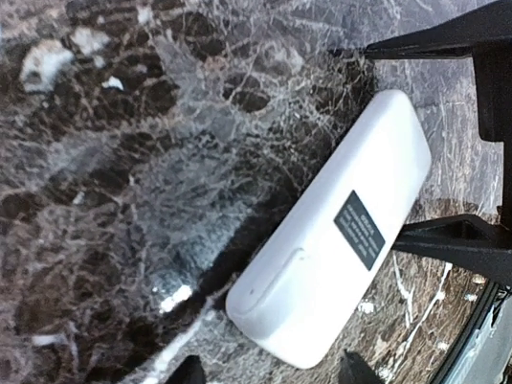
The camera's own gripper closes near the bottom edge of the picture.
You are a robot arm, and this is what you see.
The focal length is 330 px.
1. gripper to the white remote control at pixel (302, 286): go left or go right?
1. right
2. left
1.
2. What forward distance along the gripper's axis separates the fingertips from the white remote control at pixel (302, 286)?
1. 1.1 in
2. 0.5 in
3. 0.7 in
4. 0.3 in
1.
